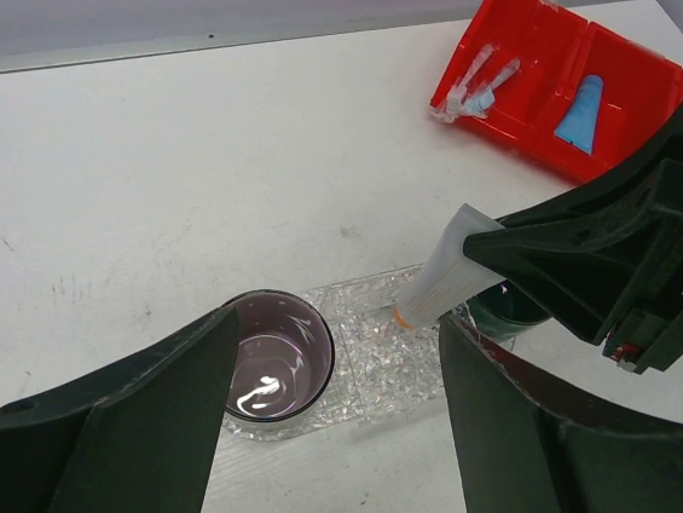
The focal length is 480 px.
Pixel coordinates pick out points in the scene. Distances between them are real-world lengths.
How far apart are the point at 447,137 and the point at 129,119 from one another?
335 mm

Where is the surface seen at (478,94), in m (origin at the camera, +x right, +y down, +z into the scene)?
(0.139, -0.164, 0.482)

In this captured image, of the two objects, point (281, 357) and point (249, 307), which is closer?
point (249, 307)

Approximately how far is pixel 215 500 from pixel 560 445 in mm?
349

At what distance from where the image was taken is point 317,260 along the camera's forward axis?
17.53 inches

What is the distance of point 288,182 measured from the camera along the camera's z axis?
47.6cm

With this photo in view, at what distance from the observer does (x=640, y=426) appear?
6.3 centimetres

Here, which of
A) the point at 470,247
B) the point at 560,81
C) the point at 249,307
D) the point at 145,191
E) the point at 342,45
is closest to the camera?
the point at 470,247

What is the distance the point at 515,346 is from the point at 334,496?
0.695 feet

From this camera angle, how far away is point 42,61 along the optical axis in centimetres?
49.5

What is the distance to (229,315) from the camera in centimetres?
14.0

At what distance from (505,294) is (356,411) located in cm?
16.5

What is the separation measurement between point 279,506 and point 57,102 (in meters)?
0.428

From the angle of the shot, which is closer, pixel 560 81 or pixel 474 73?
pixel 560 81

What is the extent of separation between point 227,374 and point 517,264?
0.498 ft

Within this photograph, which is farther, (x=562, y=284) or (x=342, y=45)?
(x=342, y=45)

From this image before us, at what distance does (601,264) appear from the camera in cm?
19.6

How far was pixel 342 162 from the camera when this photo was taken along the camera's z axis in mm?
497

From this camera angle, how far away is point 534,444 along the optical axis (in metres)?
0.069

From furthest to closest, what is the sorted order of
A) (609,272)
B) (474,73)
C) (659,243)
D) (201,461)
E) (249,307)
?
(474,73), (249,307), (609,272), (659,243), (201,461)

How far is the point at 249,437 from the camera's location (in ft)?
1.216

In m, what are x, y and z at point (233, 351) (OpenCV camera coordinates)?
(-0.033, 0.030, 0.148)

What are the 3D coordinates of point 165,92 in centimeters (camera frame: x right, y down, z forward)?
(-18.3, -16.9, 49.8)
